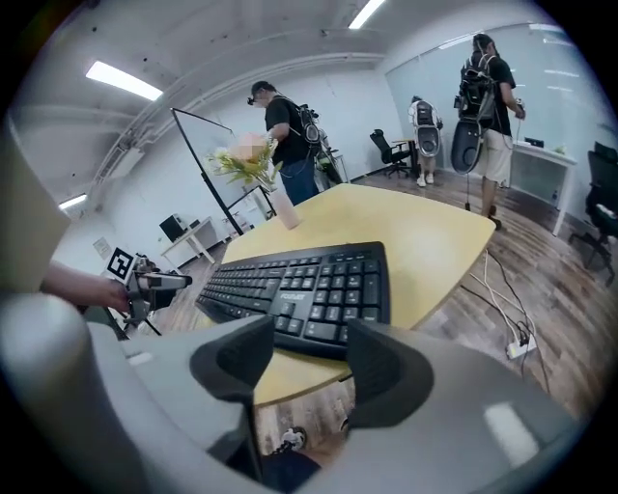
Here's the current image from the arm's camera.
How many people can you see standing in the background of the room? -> Three people
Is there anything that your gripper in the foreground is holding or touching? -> Your jaws are open right by the near edge of the black keyboard, with nothing clearly gripped between them.
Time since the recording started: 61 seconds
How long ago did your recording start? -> Your recording started 61 seconds ago.
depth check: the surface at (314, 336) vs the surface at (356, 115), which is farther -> the surface at (356, 115)
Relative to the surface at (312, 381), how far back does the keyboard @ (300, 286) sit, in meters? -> 0.070 m
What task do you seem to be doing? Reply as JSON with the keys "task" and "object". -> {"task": "handling or positioning a keyboard at a yellow table", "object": "black keyboard"}
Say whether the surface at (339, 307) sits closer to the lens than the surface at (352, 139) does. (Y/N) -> Y
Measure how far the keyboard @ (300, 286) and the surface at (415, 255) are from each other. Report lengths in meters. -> 0.193 m
